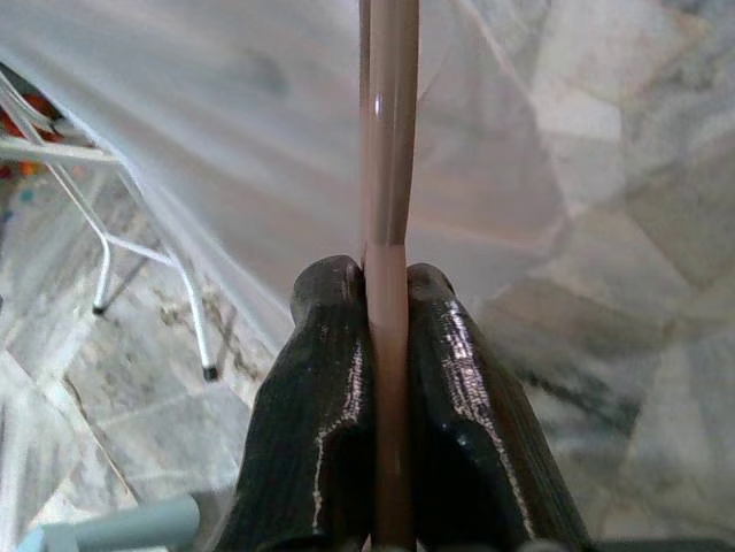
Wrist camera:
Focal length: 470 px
How far is the spot at (616, 132) to the spot at (616, 185)? In inches, please. Return JSON.
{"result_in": 4.0}

distance camera the spot at (616, 132)
In inches, please. Return JSON.
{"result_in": 32.0}

Work out which of the spot at (239, 385) and the spot at (579, 197) is closer to the camera. Return JSON.
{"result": "spot at (579, 197)"}

If I'm looking through this camera, how far away is the spot at (557, 30)? In inches, please. Return JSON.
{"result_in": 36.7}

